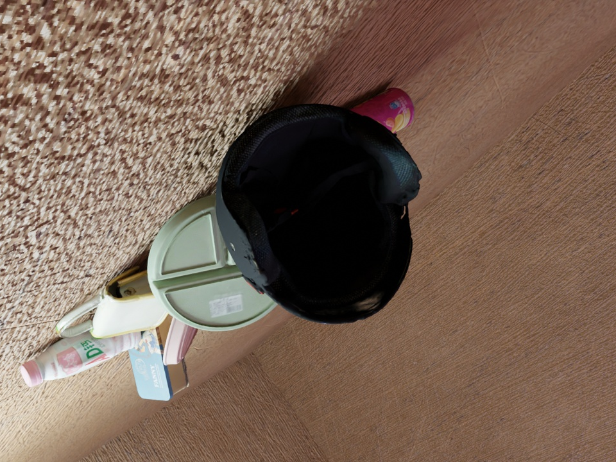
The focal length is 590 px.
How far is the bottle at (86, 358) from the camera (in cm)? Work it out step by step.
Endpoints: (23, 380), (139, 332)
Real span: about 21.3 cm
Span in pixels = sqrt((139 - 23)^2 + (380 - 332)^2) = 126 px
Distance from the camera = focal length * real span / span in pixels = 590 * 21.3 / 126 = 99.7 cm
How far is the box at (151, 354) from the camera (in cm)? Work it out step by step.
Endpoints: (145, 331), (168, 400)
Real span: about 13.7 cm
Span in pixels = sqrt((168 - 145)^2 + (400 - 331)^2) = 73 px
Distance from the camera = focal length * real span / span in pixels = 590 * 13.7 / 73 = 110.7 cm
